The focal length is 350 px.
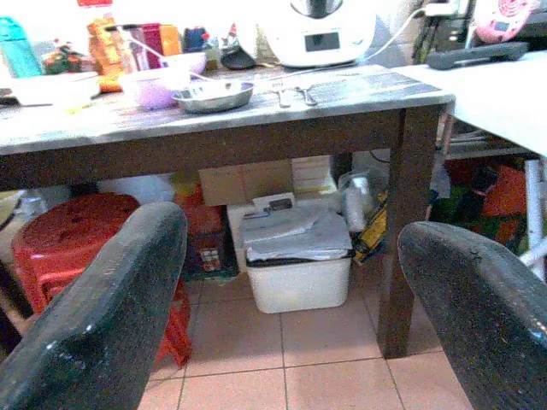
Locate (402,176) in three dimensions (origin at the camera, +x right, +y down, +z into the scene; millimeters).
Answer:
(242, -56, 675)

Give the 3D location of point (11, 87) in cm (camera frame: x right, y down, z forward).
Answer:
(-69.0, -30.7, 90.0)

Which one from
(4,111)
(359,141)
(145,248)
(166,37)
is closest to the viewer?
(145,248)

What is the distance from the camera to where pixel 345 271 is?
1082 mm

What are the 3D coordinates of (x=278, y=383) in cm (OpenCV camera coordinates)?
(0.3, 48.2, 93.8)

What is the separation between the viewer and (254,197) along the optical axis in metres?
1.200

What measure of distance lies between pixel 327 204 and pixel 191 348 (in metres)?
0.629

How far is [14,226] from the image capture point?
1251 millimetres

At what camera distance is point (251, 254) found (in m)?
1.023

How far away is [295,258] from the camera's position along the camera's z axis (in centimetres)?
103.0

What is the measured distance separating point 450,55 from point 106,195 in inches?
36.76

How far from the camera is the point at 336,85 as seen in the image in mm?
709

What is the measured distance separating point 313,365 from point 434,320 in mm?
983

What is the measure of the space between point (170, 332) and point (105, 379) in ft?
3.239

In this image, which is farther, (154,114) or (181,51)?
(181,51)

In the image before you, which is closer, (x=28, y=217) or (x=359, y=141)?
(x=359, y=141)

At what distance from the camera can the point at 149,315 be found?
0.246 ft

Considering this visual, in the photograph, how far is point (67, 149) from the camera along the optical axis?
0.605 m

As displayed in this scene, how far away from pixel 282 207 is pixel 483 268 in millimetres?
1091

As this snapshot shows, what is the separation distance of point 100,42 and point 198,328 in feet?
3.097

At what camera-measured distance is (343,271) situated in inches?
42.29

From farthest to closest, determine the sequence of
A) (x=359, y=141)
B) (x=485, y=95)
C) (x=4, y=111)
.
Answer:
(x=4, y=111)
(x=359, y=141)
(x=485, y=95)
